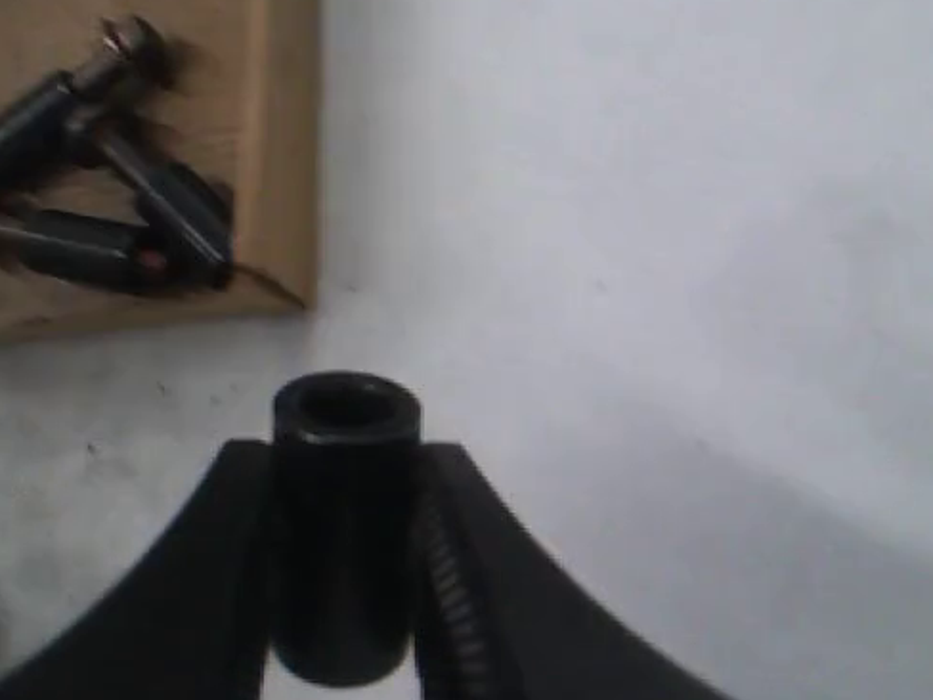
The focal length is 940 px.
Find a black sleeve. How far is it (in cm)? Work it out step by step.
Pixel: (345, 532)
Edge pixels: (347, 371), (347, 687)
Apparent size = 687 - 371 = 316 px
Actual size ≈ 3.6 cm
Distance = focal length * actual size / apparent size = 940 * 3.6 / 316 = 10.7 cm
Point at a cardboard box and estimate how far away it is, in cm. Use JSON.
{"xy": [293, 64], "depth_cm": 23.4}
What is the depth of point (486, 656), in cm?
7.6
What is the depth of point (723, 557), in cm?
18.7
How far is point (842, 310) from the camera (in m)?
0.19
